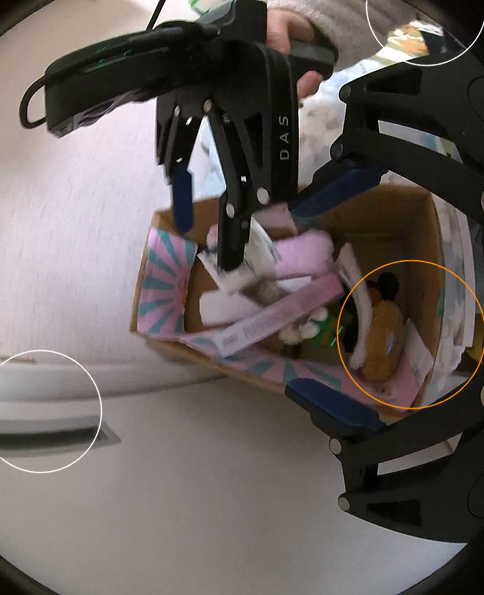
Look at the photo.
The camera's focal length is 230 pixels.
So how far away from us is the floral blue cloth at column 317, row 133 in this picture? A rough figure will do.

About 28 centimetres.

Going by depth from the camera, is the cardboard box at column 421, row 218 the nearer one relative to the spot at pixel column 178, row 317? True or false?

True.

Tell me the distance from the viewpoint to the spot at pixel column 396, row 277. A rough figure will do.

About 21 centimetres.

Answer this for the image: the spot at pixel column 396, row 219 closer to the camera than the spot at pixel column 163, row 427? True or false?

True.

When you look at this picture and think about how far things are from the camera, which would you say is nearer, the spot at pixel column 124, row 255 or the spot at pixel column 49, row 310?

The spot at pixel column 49, row 310.

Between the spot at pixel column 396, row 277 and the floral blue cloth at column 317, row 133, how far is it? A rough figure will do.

About 26 centimetres.

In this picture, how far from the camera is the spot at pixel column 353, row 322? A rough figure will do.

About 21 centimetres.

